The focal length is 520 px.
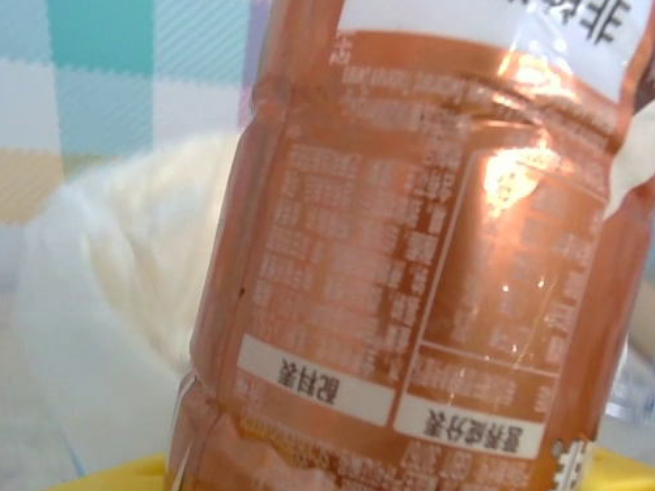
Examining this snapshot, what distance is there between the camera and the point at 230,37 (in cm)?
52.7

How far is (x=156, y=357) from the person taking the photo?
171 millimetres

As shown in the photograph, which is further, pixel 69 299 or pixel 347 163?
pixel 69 299

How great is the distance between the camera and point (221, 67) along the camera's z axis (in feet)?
1.772

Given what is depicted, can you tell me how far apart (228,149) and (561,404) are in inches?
11.93

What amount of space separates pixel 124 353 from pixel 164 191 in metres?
0.143

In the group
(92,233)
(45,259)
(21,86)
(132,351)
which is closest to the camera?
(132,351)

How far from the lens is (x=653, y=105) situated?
0.060 metres

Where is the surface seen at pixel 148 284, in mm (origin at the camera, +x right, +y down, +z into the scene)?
(-100, 22, 292)

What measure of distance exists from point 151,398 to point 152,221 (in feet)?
0.470

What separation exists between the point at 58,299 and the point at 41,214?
60 millimetres

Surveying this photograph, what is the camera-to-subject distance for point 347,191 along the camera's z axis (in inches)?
2.19

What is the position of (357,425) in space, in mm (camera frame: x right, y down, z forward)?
(3, 19, 52)

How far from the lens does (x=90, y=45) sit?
0.495 metres

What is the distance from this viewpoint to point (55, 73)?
0.500 m

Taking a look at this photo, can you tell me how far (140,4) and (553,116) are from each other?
518mm

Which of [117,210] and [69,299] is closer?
[69,299]

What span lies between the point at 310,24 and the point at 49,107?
21.11 inches

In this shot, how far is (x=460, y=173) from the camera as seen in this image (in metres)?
0.053

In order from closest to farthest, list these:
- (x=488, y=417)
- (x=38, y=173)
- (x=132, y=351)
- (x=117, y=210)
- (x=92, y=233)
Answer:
(x=488, y=417) → (x=132, y=351) → (x=92, y=233) → (x=117, y=210) → (x=38, y=173)

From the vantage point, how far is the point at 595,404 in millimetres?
59

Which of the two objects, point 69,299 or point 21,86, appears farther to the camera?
point 21,86

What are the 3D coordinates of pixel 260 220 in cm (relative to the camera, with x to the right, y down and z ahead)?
(-0.8, -0.3, 6.1)
